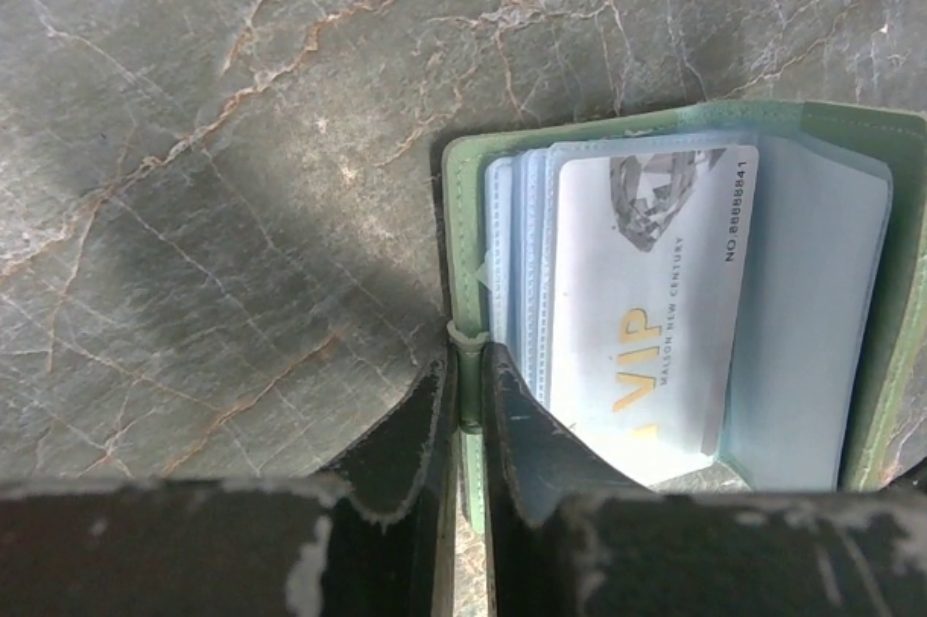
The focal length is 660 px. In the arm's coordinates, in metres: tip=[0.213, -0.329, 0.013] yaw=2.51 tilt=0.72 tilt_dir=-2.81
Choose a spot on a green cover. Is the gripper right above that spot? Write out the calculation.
Green cover: at (904, 139)
Where the gripper would land: (458, 350)
Offset right in the image ≈ 0.059 m
Offset up in the image ≈ 0.052 m
Image right, in the arm's axes = (cos(yaw), sin(yaw)) = (cos(2.51), sin(2.51)) = (-0.807, 0.590)
Image up, in the arm's axes = (-sin(yaw), cos(yaw)) = (-0.590, -0.807)
Move = offset right · image right + offset up · image up = 0.059 · (-0.807, 0.590) + 0.052 · (-0.590, -0.807) = (-0.078, -0.007) m
New position = tip + move = (0.213, -0.329) + (-0.078, -0.007) = (0.135, -0.336) m
Length of the move = √((-0.078)² + (-0.007)²) = 0.078 m
Lined up (within 0.02 m)? 0.078 ≥ 0.02, so no
